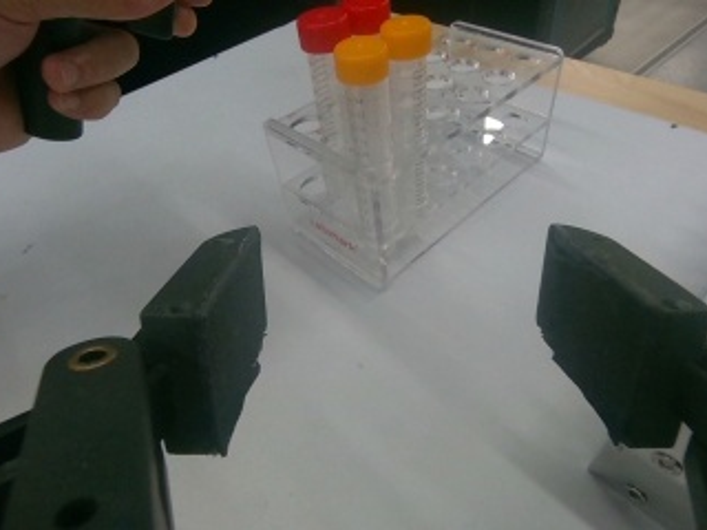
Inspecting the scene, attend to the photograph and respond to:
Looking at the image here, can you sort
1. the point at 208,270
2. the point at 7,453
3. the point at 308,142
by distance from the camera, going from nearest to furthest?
the point at 7,453 → the point at 208,270 → the point at 308,142

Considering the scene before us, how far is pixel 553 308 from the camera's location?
9.6 cm

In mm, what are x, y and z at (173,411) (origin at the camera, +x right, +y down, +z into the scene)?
(-27, 22, 74)

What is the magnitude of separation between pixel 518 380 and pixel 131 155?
32.6 centimetres

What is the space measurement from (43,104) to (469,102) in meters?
0.196

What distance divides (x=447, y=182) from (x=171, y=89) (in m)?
0.312

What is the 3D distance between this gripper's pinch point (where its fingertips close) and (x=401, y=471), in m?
0.109

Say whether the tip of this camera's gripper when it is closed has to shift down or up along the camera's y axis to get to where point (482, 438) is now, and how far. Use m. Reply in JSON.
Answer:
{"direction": "down", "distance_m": 0.065}

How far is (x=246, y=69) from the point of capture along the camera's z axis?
46.4 centimetres

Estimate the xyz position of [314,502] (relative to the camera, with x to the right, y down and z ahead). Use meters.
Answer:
(-0.015, 0.092, 0.186)

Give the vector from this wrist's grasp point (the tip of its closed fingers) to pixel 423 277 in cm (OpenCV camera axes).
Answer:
(2.5, 0.0, 14.7)

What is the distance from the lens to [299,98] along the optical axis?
1.363 feet

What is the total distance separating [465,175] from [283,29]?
35.9 centimetres

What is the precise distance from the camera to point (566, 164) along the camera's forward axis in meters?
0.311

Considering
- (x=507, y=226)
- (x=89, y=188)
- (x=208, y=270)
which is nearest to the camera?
(x=208, y=270)

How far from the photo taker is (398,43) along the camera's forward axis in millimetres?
188

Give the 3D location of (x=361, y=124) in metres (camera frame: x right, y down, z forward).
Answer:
(0.003, -0.058, 0.198)

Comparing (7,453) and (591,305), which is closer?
(7,453)

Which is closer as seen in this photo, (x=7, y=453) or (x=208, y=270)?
(x=7, y=453)

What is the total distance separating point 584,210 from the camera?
28.1 centimetres

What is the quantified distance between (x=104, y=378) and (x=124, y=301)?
0.226 metres

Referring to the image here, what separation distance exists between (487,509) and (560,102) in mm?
305

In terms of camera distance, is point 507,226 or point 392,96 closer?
point 392,96

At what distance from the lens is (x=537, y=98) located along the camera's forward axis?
37.2cm

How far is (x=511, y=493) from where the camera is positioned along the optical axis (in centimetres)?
18.0

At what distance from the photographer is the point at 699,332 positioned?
0.226 ft

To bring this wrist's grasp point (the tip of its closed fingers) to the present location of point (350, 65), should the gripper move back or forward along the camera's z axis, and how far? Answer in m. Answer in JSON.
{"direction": "forward", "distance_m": 0.066}
